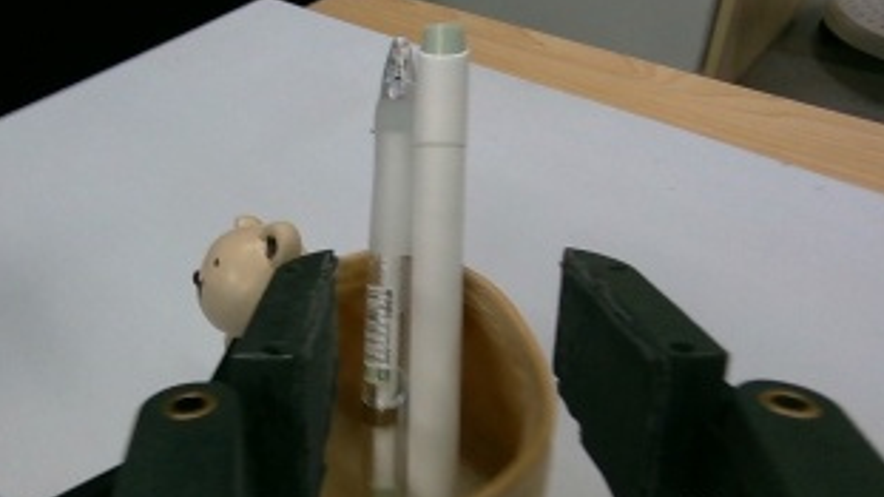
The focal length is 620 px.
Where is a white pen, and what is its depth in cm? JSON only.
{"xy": [442, 72], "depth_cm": 14.1}
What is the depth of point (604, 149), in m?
0.314
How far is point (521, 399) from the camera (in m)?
0.143
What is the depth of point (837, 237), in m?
0.254
